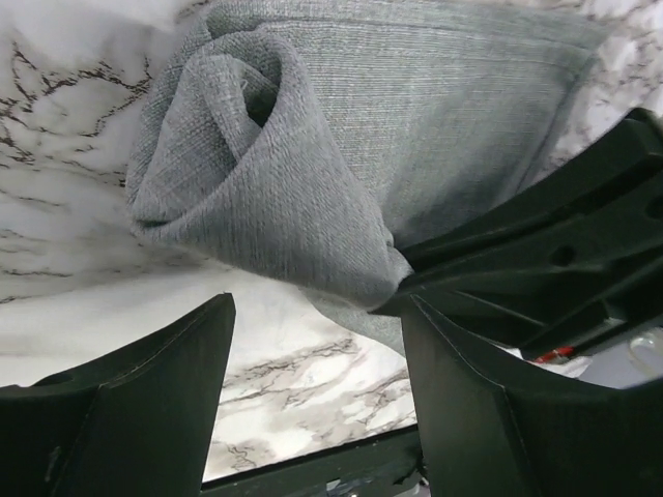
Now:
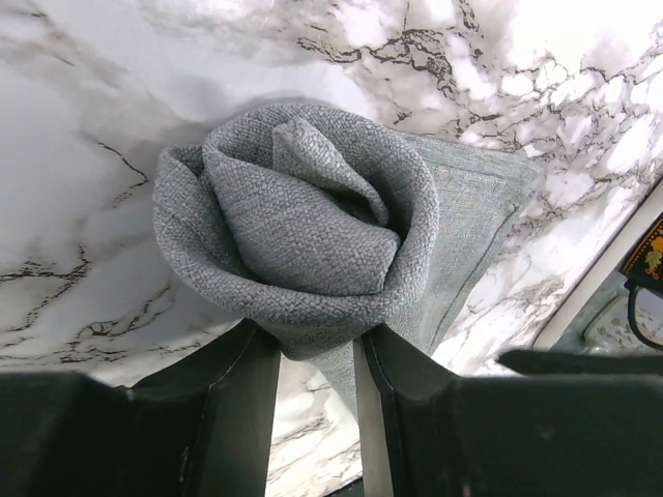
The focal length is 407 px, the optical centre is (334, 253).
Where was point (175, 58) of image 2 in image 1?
out of view
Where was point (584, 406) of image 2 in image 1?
on the gripper
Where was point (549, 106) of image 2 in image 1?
[590, 18]
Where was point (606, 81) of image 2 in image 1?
out of view
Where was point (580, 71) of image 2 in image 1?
out of view
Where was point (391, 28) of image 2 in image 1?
out of view
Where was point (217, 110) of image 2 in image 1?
out of view
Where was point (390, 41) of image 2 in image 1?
out of view
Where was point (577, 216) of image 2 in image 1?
hidden
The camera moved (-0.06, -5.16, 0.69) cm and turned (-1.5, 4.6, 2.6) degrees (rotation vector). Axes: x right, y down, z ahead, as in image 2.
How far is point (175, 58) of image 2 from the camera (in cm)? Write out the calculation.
Match in image 1: out of view, so can't triangulate
Depth by eye ≈ 8.7 cm
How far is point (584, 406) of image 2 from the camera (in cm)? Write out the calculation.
Match in image 1: it moves with the camera, so can't triangulate
Depth by eye ≈ 3.2 cm
